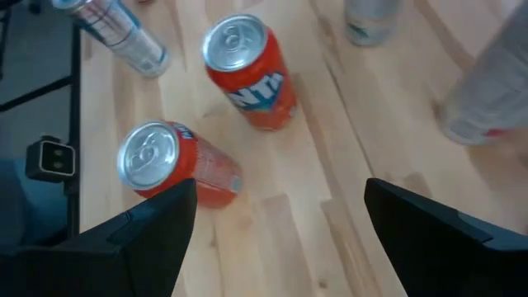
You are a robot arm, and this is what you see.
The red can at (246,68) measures 5.7 centimetres across.
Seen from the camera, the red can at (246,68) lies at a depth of 20.1 centimetres.
